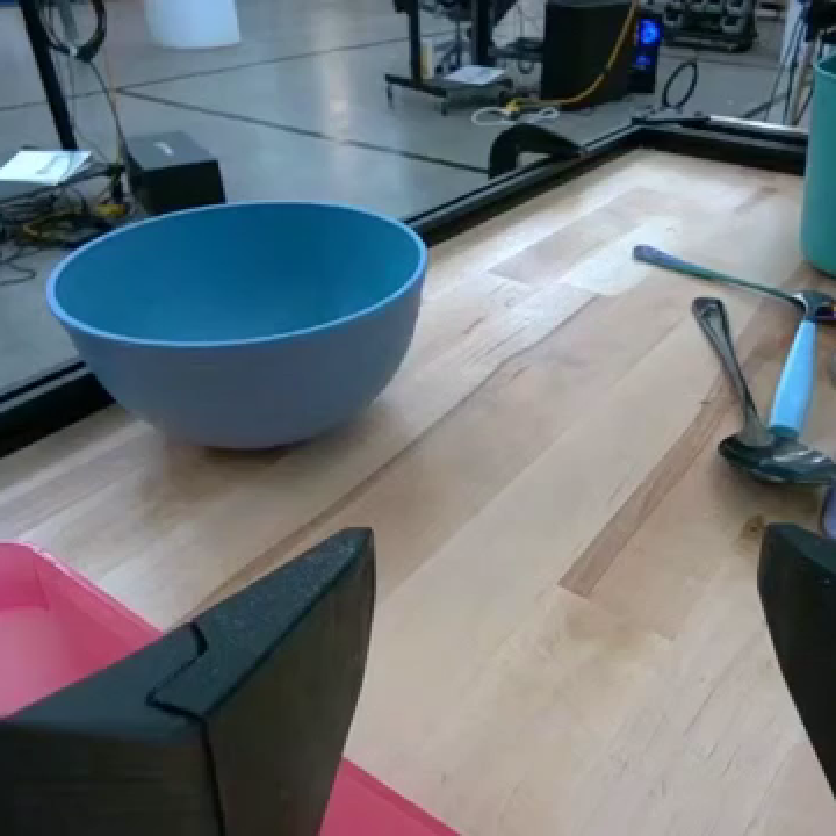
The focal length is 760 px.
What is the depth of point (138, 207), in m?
3.091
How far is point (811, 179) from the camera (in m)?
0.461
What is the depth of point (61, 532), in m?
0.278
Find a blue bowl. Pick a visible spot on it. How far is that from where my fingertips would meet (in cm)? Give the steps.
Where the fingertips would meet: at (573, 557), depth ≈ 11.0 cm
Blue bowl: at (235, 310), depth ≈ 37.2 cm
Forward = object depth - fingertip depth = 37.2 - 11.0 = 26.2 cm
Right of the fingertips ≈ -14.3 cm
Down from the fingertips ≈ -7.6 cm
Total distance = √(forward² + right² + down²) = √(26.2² + (-14.3)² + (-7.6)²) = 30.8 cm
